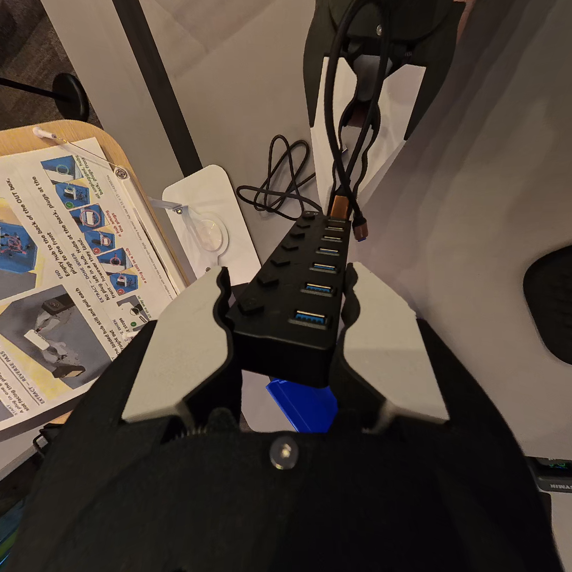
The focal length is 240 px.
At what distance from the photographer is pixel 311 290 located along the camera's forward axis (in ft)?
0.359

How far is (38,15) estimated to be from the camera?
1.267m

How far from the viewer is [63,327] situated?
0.296 m

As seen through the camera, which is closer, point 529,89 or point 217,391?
point 217,391

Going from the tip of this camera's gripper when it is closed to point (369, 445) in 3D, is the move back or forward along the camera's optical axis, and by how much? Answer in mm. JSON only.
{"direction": "back", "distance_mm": 93}

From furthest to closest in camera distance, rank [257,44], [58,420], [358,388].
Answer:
1. [257,44]
2. [58,420]
3. [358,388]

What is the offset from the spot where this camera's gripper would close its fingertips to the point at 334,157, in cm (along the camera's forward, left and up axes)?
(3.3, -3.5, 8.3)

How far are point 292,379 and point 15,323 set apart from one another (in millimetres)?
368

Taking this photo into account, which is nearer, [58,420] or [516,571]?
[516,571]

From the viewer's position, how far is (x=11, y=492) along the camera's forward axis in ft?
10.538

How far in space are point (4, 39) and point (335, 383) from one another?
256.5cm

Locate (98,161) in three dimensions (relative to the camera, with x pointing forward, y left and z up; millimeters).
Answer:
(288, 225, 149)

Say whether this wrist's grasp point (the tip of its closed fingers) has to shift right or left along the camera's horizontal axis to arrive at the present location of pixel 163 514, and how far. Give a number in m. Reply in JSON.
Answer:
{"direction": "left", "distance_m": 0.021}

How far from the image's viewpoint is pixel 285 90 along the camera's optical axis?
35.1 cm

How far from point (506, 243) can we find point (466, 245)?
0.046 meters

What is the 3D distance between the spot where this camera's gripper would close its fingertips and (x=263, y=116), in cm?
34.5

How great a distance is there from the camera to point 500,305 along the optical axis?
1.202 ft

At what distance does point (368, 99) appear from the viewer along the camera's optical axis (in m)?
0.191

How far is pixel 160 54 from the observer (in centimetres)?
38.9

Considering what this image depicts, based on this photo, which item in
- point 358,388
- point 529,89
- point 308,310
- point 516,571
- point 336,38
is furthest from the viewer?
point 529,89

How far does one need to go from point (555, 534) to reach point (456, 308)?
2.668ft

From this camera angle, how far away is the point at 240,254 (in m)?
0.480

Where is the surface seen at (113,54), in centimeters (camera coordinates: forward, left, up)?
(41.4, 29.8, 39.9)

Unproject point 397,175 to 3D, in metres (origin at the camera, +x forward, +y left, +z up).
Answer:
(0.346, -0.161, 0.160)

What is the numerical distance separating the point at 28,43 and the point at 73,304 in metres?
2.111

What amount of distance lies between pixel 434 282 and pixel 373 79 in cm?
30.7

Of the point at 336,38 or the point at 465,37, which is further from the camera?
the point at 465,37
